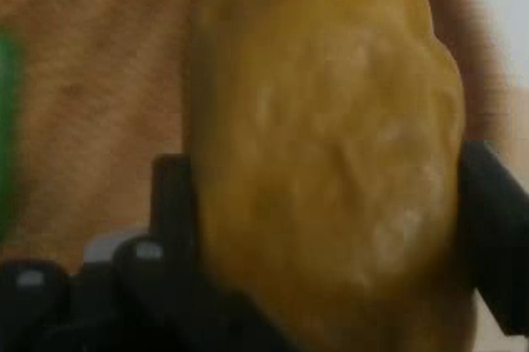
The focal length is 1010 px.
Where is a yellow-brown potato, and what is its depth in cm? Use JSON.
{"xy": [324, 125], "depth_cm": 16.7}
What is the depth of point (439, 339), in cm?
16.3
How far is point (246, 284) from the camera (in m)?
0.164
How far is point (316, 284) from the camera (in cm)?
16.0
